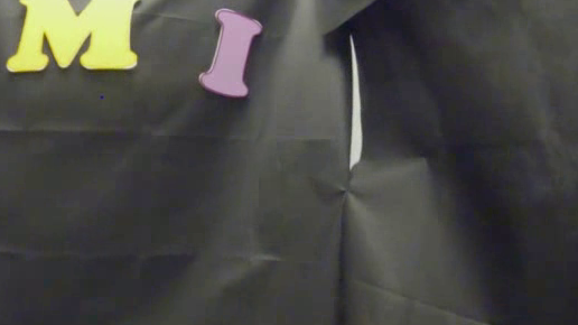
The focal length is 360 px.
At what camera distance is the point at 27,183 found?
0.818 m

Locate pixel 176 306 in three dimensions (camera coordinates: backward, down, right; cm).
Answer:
(-100.4, 51.6, -33.6)

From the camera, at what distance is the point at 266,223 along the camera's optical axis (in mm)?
1089

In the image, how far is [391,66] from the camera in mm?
885

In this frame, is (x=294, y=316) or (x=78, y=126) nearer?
(x=78, y=126)

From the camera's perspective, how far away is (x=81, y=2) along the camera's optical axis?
85.6 centimetres

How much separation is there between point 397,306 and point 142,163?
81.5cm

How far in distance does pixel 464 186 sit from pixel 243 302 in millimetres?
768

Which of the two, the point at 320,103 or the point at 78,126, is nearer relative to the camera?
the point at 78,126

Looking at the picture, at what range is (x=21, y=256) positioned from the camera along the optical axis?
0.806 m

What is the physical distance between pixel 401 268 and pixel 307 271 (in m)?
0.325

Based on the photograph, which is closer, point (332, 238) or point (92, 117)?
point (92, 117)

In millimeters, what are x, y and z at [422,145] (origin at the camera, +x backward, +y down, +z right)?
(-818, -54, 322)

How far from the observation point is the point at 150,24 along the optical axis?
95.1cm

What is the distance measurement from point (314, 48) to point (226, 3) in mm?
318

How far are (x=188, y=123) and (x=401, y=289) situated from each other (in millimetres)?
772

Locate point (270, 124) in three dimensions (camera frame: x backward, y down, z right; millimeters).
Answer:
(-1105, -132, -53)

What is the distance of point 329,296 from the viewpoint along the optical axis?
1.025 m

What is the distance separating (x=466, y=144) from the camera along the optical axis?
0.680m

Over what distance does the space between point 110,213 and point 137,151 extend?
21.9cm

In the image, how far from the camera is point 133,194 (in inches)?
37.42
